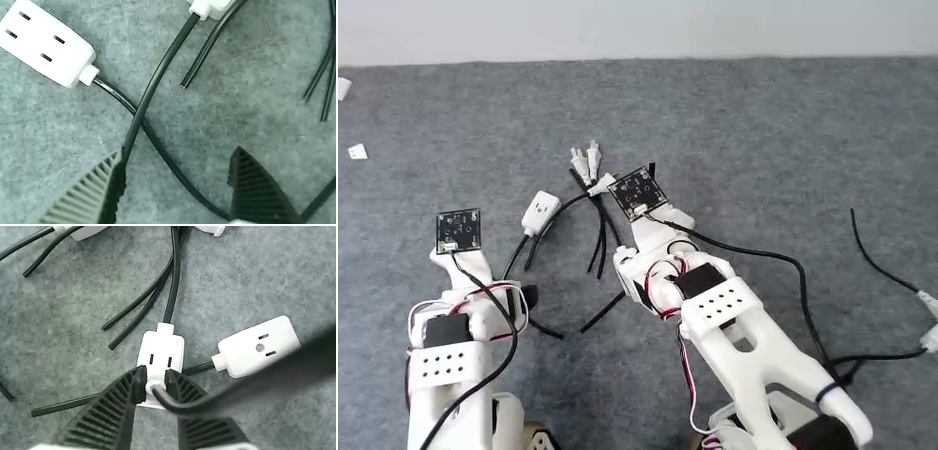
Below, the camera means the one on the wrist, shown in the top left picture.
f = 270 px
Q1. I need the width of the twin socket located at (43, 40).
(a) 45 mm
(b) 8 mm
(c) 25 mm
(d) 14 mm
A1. c

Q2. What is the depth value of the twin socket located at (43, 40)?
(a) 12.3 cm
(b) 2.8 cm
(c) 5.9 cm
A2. a

